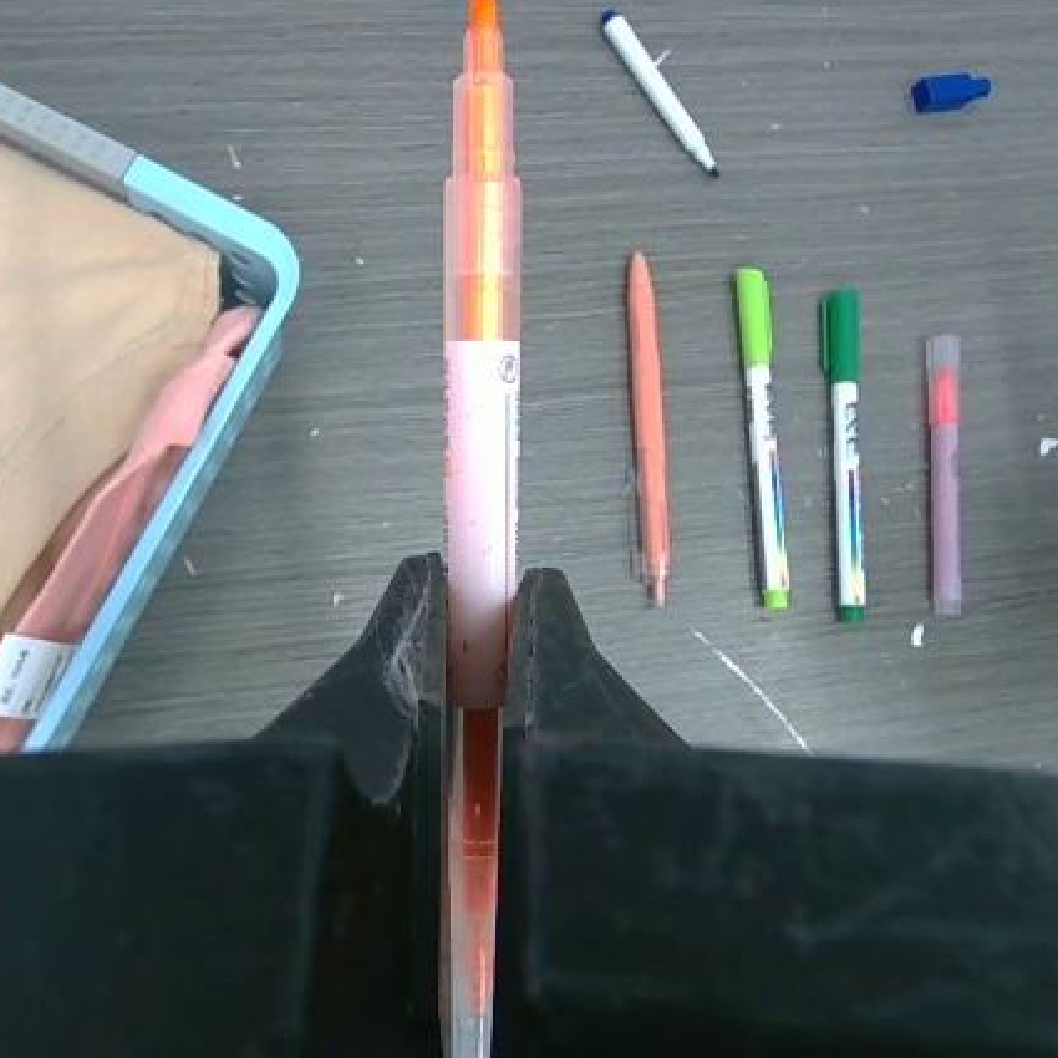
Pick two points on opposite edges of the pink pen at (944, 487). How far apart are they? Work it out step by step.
True size ≈ 11.9 cm
Edges: (943, 334), (946, 613)
Size in the image = √((946 - 943)² + (613 - 334)²) = 279 px
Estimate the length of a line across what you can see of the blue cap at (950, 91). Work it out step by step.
True size ≈ 3.5 cm
Edges: (912, 96), (989, 88)
Size in the image = √((989 - 912)² + (96 - 88)²) = 77 px
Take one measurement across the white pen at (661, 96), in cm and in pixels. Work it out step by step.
True size ≈ 8.6 cm
Edges: (605, 11), (714, 175)
Size in the image = √((714 - 605)² + (175 - 11)²) = 197 px
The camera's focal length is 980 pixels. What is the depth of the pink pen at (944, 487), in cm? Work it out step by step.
Distance = focal length · true size / size in the image = 980 · 11.9 / 279 = 41.8 cm
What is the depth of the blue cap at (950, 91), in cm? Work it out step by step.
Distance = focal length · true size / size in the image = 980 · 3.5 / 77 = 44.5 cm
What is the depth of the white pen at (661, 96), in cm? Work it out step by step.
Distance = focal length · true size / size in the image = 980 · 8.6 / 197 = 42.8 cm
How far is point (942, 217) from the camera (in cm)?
43.7
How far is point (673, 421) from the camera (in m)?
0.40
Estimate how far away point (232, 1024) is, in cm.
3.0
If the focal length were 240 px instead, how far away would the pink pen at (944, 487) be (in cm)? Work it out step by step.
Distance = focal length · true size / size in the image = 240 · 11.9 / 279 = 10.2 cm
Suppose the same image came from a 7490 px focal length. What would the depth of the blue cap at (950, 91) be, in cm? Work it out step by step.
Distance = focal length · true size / size in the image = 7490 · 3.5 / 77 = 340.5 cm
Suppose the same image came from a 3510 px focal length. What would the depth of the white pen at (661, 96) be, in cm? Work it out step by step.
Distance = focal length · true size / size in the image = 3510 · 8.6 / 197 = 153.2 cm
